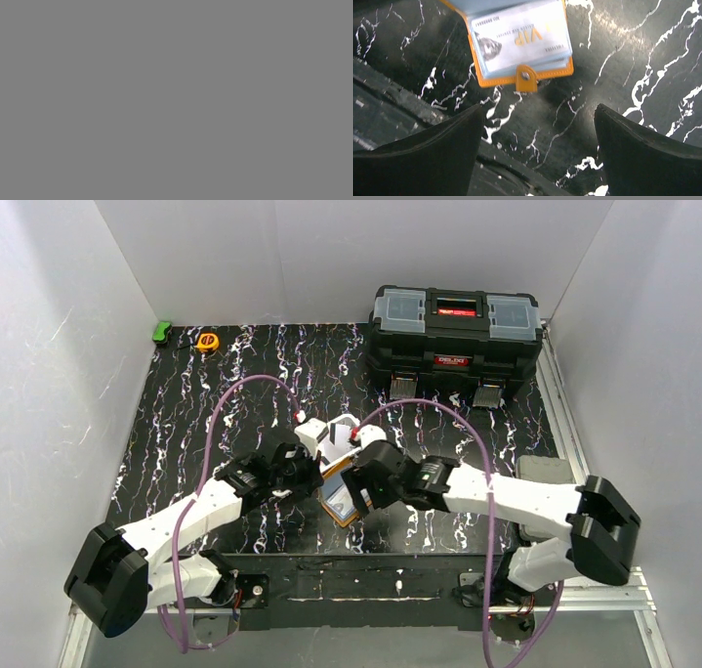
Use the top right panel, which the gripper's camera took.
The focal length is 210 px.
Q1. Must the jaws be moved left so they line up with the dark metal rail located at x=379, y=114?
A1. yep

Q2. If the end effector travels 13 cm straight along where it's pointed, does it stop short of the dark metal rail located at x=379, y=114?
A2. nope

